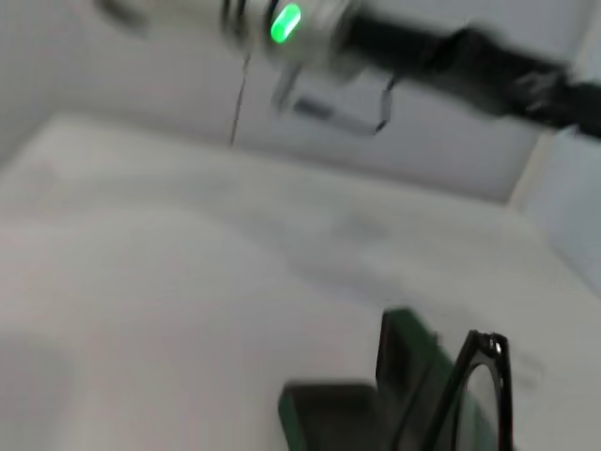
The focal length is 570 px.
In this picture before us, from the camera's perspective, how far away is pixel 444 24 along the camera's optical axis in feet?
2.147

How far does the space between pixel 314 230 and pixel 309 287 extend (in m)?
0.108

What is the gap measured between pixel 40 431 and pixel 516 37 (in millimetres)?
630

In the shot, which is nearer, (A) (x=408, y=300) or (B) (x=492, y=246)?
(A) (x=408, y=300)

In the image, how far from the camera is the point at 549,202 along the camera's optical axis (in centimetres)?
68.5

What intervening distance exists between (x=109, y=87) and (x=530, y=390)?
20.75 inches

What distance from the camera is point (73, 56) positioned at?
627 millimetres

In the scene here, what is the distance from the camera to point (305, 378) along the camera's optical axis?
36.1 cm

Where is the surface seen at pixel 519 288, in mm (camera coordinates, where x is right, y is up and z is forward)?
(217, -63, 583)

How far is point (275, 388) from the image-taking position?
1.132ft

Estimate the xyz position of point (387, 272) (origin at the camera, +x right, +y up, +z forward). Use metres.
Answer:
(0.076, -0.043, 0.538)

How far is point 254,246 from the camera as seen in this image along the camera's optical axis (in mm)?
513

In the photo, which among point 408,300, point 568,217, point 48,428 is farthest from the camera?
point 568,217

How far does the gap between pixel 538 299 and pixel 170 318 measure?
373mm

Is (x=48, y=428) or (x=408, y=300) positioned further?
(x=408, y=300)

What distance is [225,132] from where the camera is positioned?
27.11 inches

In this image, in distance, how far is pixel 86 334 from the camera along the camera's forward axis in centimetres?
35.3

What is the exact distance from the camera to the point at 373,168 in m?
0.736

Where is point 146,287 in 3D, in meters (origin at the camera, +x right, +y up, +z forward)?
(-0.118, -0.045, 0.419)

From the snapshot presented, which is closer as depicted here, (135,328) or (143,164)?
(135,328)

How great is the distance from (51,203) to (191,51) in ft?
0.812

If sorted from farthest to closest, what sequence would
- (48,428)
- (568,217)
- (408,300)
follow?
(568,217) > (408,300) > (48,428)

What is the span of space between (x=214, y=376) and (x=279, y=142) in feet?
1.347
